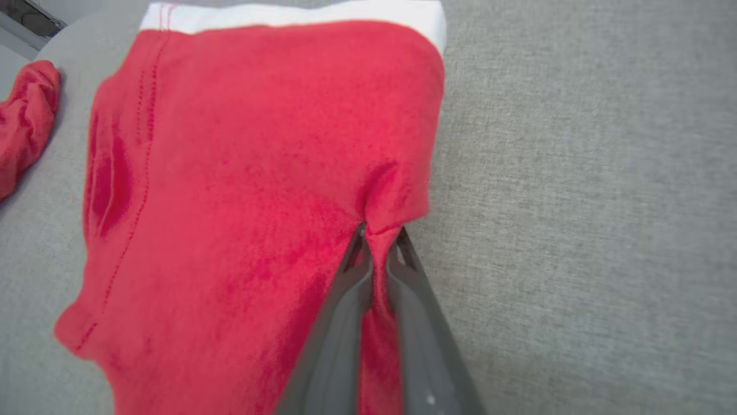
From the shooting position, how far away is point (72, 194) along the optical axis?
208 millimetres

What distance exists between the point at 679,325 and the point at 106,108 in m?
0.249

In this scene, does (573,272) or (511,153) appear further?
(511,153)

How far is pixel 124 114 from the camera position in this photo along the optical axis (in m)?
0.128

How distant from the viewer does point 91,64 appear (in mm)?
276

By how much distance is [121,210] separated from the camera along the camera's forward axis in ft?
0.456

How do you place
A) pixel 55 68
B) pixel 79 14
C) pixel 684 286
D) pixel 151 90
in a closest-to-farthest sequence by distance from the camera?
pixel 684 286
pixel 151 90
pixel 55 68
pixel 79 14

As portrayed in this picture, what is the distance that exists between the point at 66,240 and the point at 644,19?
38.1cm

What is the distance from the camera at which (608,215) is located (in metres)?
0.110

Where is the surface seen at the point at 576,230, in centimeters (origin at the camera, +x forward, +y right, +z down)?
(11.1, 8.2, 1.0)

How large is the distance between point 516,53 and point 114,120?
0.657ft

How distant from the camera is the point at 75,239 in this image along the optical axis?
19.1 cm

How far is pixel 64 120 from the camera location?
25.0 centimetres

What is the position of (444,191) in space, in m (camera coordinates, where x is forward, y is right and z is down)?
(0.130, 0.034, -0.007)

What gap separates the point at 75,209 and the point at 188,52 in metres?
0.174

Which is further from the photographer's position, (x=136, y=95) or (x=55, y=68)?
(x=55, y=68)

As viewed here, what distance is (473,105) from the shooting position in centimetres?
14.1

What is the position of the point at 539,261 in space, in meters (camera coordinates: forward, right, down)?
(0.111, 0.067, 0.022)

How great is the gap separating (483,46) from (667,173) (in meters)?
0.103

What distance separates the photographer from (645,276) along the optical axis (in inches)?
3.96

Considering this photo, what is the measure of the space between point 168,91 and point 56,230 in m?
0.177

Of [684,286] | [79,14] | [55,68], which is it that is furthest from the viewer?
[79,14]
